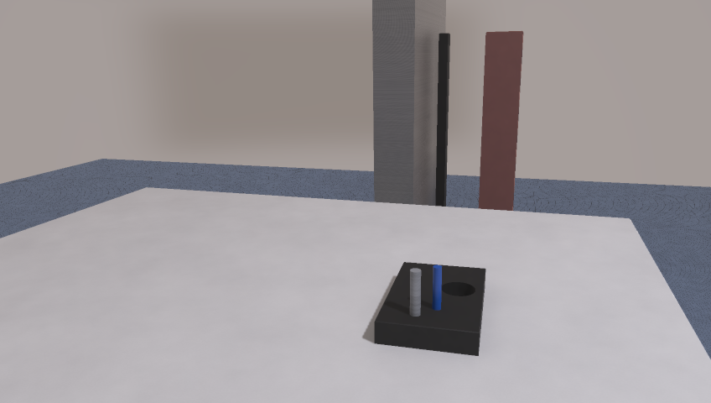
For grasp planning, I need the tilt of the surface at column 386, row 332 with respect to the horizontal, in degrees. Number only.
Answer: 90
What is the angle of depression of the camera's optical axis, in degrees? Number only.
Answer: 15
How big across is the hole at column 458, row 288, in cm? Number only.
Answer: 2.3
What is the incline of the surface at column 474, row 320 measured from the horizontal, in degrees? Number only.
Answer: 0
